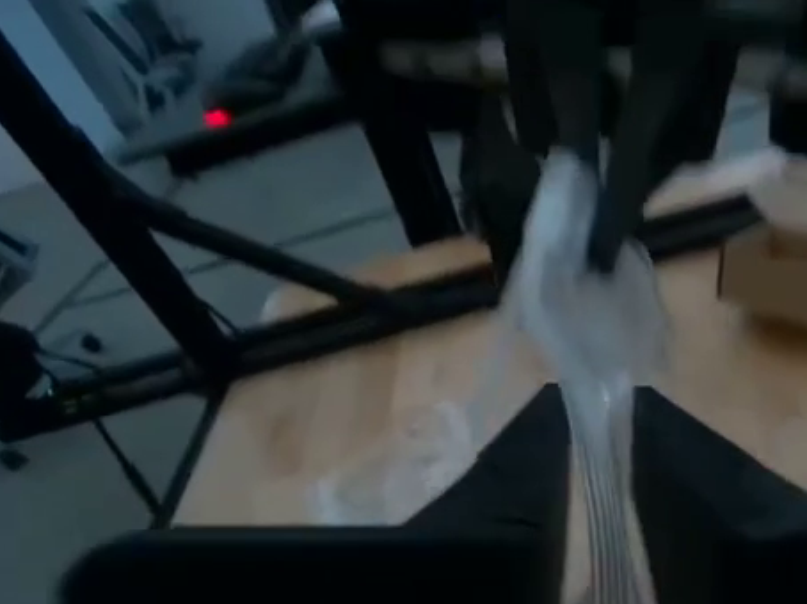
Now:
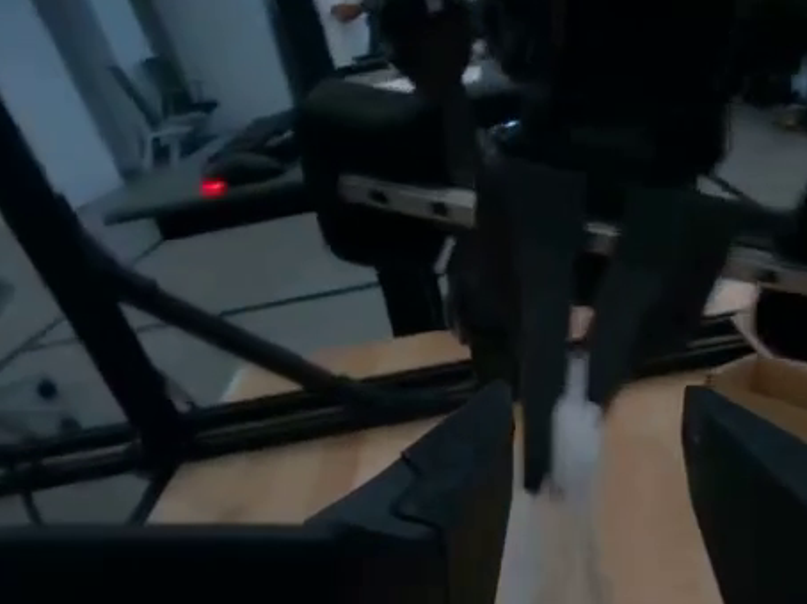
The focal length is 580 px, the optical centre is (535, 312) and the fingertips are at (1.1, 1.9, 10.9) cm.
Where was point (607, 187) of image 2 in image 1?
[621, 16]
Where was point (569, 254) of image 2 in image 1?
[593, 77]
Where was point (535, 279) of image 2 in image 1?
[567, 103]
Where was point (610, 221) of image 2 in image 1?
[625, 45]
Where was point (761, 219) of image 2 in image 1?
[768, 27]
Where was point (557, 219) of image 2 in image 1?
[579, 45]
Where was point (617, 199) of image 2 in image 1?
[629, 29]
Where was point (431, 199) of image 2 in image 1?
[465, 56]
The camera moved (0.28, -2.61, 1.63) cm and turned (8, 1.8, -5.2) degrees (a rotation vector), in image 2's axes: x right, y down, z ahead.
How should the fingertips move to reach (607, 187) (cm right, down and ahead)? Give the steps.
Match in image 1: (621, 16)
Lens distortion: small
Without the rotation = (621, 16) rotated by (-8, -1.8, 5.2) degrees = (619, 120)
Shift in y = 120 - 187 = -67 px
Pixels from centre = 120 - 312 = -192 px
Depth = (focal length * move down - pixels from centre * move ahead) / shift = (580 * (-2.61) - (-192) * 1.63) / (-67) = (-1513.8 - (-312.96)) / (-67) = -1200.84 / (-67) = 17.9 cm
Right of the camera = (x - centre x) * depth / focal length = (607 - 535) * 17.9 / 580 = 2.2 cm
Down from the camera = (y - centre y) * depth / focal length = (187 - 312) * 17.9 / 580 = -3.9 cm
From the fingertips = (right, down, depth) - fingertips = (2.2, -3.9, 17.9) - (1.1, 1.9, 10.9) = (1.1, -5.8, 7.0) cm
Would closing now pinch that exact spot? no
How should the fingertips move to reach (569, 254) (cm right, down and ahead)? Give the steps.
Match in image 1: (593, 77)
Lens distortion: small
Without the rotation = (593, 77) rotated by (-8, -1.8, 5.2) degrees = (589, 172)
Shift in y = 172 - 254 = -82 px
Pixels from centre = 172 - 312 = -140 px
Depth = (focal length * move down - pixels from centre * move ahead) / shift = (580 * (-2.61) - (-140) * 1.63) / (-82) = (-1513.8 - (-228.2)) / (-82) = -1285.6 / (-82) = 15.7 cm
Right of the camera = (x - centre x) * depth / focal length = (569 - 535) * 15.7 / 580 = 0.9 cm
Down from the camera = (y - centre y) * depth / focal length = (254 - 312) * 15.7 / 580 = -1.6 cm
From the fingertips = (right, down, depth) - fingertips = (0.9, -1.6, 15.7) - (1.1, 1.9, 10.9) = (-0.2, -3.5, 4.8) cm
Would closing now pinch that exact spot? no
